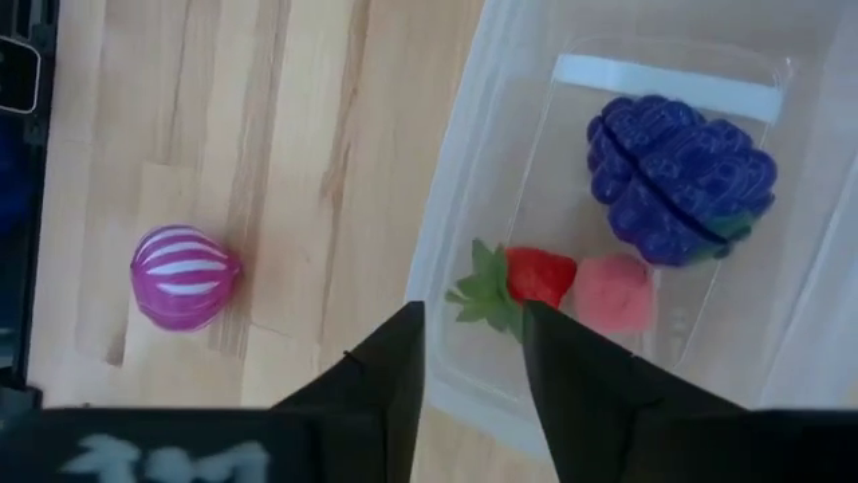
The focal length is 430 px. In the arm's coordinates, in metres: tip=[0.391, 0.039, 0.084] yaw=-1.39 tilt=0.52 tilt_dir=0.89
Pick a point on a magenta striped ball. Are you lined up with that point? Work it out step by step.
Magenta striped ball: pixel (185, 270)
Going straight down, the gripper lands at: (521, 290)
Error right in the image ≈ -0.147 m
Error up in the image ≈ 0.007 m
Image right, in the arm's axes = (cos(yaw), sin(yaw)) = (cos(-1.39), sin(-1.39)) = (0.180, -0.984)
Image up, in the arm's axes = (-sin(yaw), cos(yaw)) = (0.984, 0.180)
Move = error right · image right + error up · image up = -0.147 · (0.180, -0.984) + 0.007 · (0.984, 0.180) = (-0.020, 0.146) m
Target = tip + move = (0.391, 0.039) + (-0.020, 0.146) = (0.371, 0.185) m
Length of the move = √((-0.020)² + 0.146²) = 0.147 m
Lined up (within 0.02 m)? 0.147 ≥ 0.02, so no
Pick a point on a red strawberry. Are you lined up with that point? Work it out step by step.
Red strawberry: pixel (531, 282)
Going straight down, the gripper lands at: (521, 290)
Error right in the image ≈ 0.007 m
Error up in the image ≈ 0.005 m
Image right, in the arm's axes = (cos(yaw), sin(yaw)) = (cos(-1.39), sin(-1.39)) = (0.180, -0.984)
Image up, in the arm's axes = (-sin(yaw), cos(yaw)) = (0.984, 0.180)
Move = error right · image right + error up · image up = 0.007 · (0.180, -0.984) + 0.005 · (0.984, 0.180) = (0.006, -0.006) m
Target = tip + move = (0.391, 0.039) + (0.006, -0.006) = (0.397, 0.033) m
Length of the move = √(0.006² + (-0.006)²) = 0.008 m
Lined up (within 0.02 m)? 0.008 < 0.02, so yes
